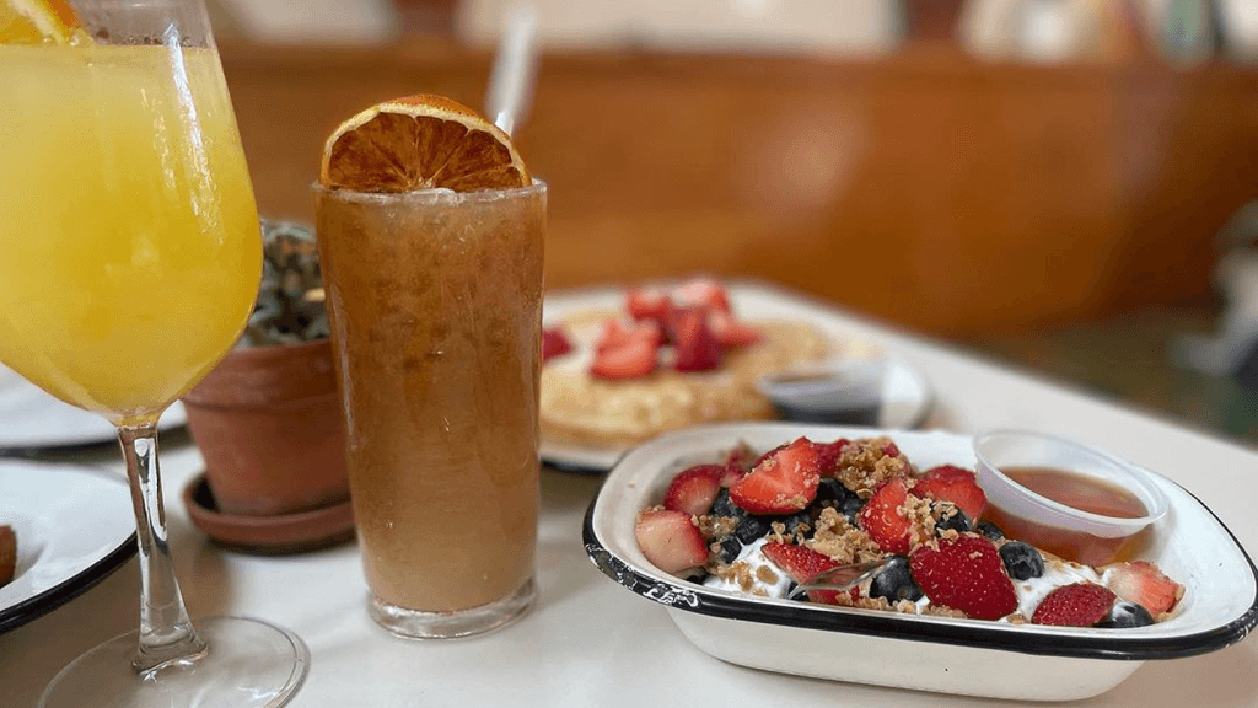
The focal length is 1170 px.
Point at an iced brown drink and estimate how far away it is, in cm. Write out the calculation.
Pixel: (439, 392)
Endpoints: (417, 119), (455, 634)
Apparent size = √((455 - 417)² + (634 - 119)²) = 516 px
Actual size ≈ 17.6 cm
Depth = focal length × actual size / apparent size = 1170 × 17.6 / 516 = 39.9 cm
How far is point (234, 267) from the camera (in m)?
0.374
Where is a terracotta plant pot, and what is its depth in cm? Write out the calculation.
Pixel: (270, 430)
Endpoints: (263, 347), (278, 513)
Apparent size = √((278 - 263)² + (513 - 347)²) = 167 px
Actual size ≈ 6.5 cm
Depth = focal length × actual size / apparent size = 1170 × 6.5 / 167 = 45.5 cm
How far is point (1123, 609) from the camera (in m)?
0.357
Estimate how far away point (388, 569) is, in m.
0.413
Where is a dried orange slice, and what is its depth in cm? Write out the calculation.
Pixel: (420, 149)
Endpoints: (324, 146), (519, 156)
Apparent size = √((519 - 324)² + (156 - 146)²) = 195 px
Actual size ≈ 6.3 cm
Depth = focal length × actual size / apparent size = 1170 × 6.3 / 195 = 37.8 cm
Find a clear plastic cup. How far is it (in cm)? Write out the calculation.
Pixel: (1064, 495)
Endpoints: (979, 462), (1148, 525)
Apparent size = √((1148 - 979)² + (525 - 462)²) = 180 px
Actual size ≈ 6.3 cm
Depth = focal length × actual size / apparent size = 1170 × 6.3 / 180 = 41.0 cm
